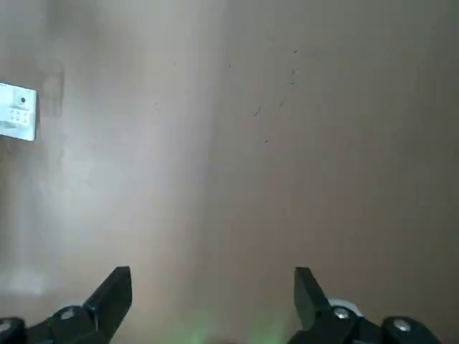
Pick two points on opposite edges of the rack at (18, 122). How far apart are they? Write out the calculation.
True span: about 10.0 cm
Opposite edges: (18, 87), (18, 138)
Apparent span = 138 - 87 = 51 px
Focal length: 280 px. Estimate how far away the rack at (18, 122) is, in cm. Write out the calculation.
Distance from the camera = focal length * true span / apparent span = 280 * 10.0 / 51 = 54.9 cm
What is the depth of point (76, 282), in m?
0.634
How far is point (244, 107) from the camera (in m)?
0.534
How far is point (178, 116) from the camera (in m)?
0.540
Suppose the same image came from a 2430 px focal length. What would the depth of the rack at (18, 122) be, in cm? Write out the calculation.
Distance from the camera = focal length * true span / apparent span = 2430 * 10.0 / 51 = 476.5 cm
